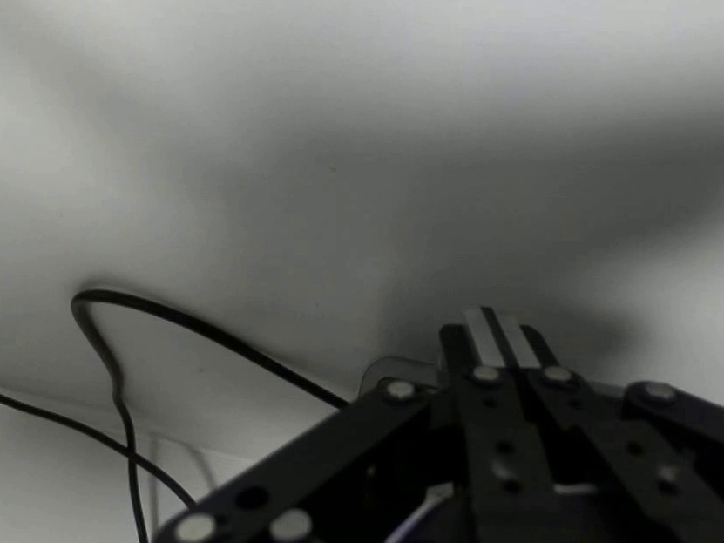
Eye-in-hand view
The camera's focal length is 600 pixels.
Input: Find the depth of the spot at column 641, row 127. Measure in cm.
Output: 16.0 centimeters
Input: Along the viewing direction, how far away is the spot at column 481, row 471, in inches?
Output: 3.5 inches
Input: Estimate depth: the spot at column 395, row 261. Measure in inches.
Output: 9.4 inches
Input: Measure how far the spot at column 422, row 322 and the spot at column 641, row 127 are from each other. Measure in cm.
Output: 13.7 centimeters
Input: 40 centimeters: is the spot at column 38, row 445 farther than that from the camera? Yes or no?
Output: yes
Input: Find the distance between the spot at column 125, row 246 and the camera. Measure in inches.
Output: 10.9 inches
